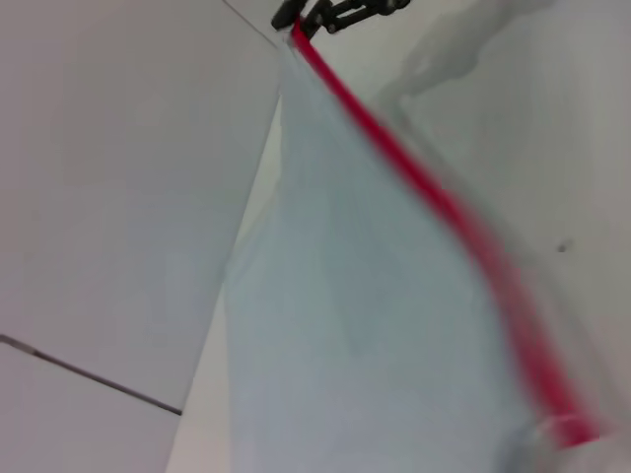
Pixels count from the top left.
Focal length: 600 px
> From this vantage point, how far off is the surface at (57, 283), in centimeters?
around 39.2 cm
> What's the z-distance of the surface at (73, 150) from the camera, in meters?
around 0.420 m
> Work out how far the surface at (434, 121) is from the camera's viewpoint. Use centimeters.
around 39.1 cm
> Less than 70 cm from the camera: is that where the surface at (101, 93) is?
yes
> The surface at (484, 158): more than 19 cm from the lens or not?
yes
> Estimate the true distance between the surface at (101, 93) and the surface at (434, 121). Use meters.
around 0.243 m
